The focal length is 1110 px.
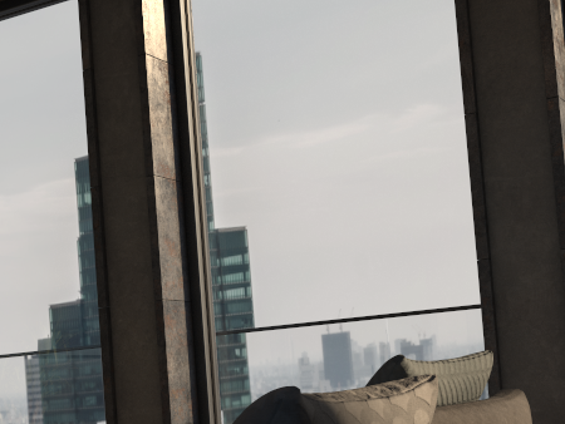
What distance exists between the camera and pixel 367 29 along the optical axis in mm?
5253

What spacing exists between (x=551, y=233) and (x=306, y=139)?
1.34 meters

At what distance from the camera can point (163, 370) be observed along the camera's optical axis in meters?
5.20

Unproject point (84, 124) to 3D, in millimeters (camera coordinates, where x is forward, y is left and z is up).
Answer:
(5940, 1056, 463)

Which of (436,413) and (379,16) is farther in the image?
(379,16)

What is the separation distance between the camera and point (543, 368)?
4441 millimetres

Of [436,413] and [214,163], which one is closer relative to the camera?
[436,413]

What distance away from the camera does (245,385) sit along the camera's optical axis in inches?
210

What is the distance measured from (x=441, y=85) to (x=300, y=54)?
2.39ft

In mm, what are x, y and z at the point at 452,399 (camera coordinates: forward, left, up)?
(2190, -336, -371)

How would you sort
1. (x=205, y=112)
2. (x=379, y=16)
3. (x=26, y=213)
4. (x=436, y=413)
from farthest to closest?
(x=26, y=213), (x=205, y=112), (x=379, y=16), (x=436, y=413)

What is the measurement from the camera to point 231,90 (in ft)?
18.2

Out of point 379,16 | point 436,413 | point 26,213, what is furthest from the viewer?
point 26,213

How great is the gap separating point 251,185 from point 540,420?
183cm

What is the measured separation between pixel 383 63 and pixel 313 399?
13.1 ft

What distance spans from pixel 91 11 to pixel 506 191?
234 cm

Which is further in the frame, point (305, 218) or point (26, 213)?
point (26, 213)

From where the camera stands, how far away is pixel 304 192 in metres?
5.31

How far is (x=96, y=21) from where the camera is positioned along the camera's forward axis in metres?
5.64

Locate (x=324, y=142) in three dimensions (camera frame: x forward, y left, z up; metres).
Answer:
(5.29, -0.19, 0.32)

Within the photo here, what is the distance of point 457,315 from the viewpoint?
16.1 ft

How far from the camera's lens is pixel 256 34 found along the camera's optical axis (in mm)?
5518

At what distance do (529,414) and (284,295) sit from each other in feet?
9.50
